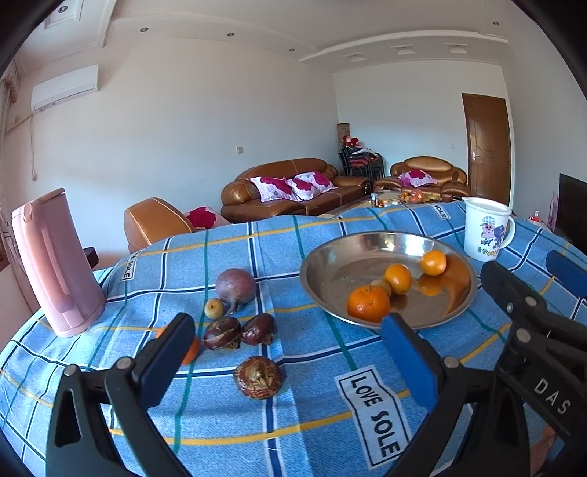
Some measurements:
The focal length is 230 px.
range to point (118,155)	1.66m
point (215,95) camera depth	2.24m
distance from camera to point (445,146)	2.87m
